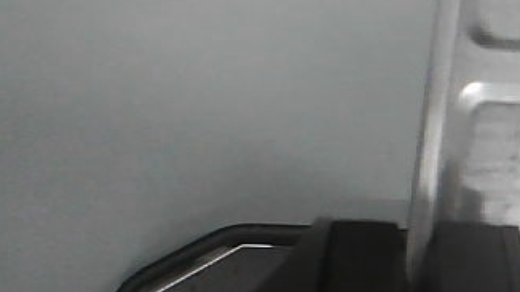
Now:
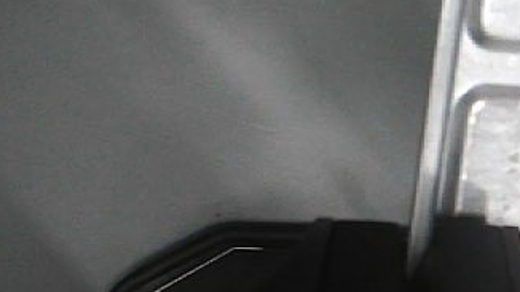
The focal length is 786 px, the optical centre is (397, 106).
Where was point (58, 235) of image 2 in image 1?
[66, 232]
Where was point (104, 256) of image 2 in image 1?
[112, 253]
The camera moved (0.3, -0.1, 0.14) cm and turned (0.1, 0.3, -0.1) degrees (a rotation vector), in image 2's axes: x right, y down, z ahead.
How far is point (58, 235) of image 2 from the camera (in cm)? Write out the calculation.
Match in image 1: (66, 232)
Lens distortion: small
Corrected for the turn = (66, 232) rotated by (-0.1, -0.3, 0.1) degrees = (61, 233)
Shift in x = 61 - 58 = 3 px, too small to triangulate
Estimated depth ≈ 97.4 cm
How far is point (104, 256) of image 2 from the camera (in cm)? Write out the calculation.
Match in image 1: (112, 253)
Lens distortion: small
Corrected for the turn = (112, 253) rotated by (-0.1, -0.3, 0.1) degrees = (107, 254)
Shift in x = 107 - 104 = 3 px, too small to triangulate
Estimated depth ≈ 97.8 cm
